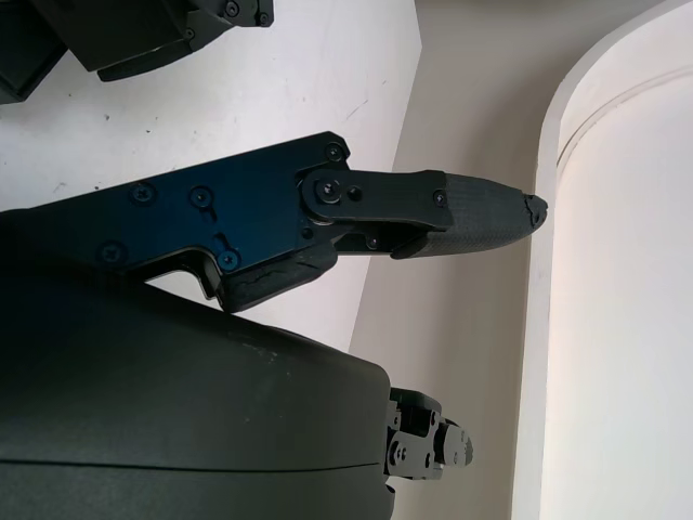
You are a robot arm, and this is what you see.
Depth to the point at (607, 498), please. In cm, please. ~60.8 centimetres
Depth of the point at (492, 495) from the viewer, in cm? ~65.2 centimetres
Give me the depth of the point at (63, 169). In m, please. ~0.221 metres
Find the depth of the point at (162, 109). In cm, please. ~27.9 centimetres
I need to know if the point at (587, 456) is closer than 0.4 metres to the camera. no
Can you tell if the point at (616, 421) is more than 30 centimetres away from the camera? yes
